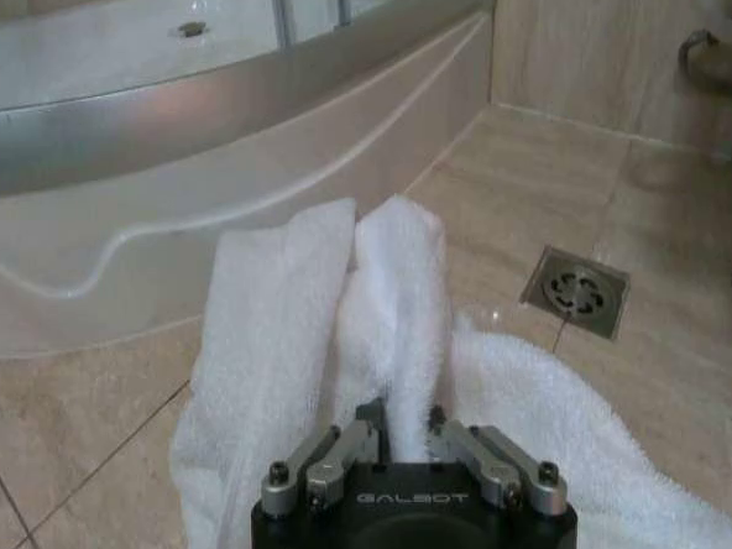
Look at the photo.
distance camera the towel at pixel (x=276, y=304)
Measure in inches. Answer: 8.3 inches.
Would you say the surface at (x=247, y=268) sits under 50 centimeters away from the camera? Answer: Yes.
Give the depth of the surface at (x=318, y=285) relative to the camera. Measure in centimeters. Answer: 21.2 centimeters.
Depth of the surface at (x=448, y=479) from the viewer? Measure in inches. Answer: 5.1 inches.
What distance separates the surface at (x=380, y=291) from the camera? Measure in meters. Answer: 0.213 meters.
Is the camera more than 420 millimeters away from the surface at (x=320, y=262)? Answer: No.
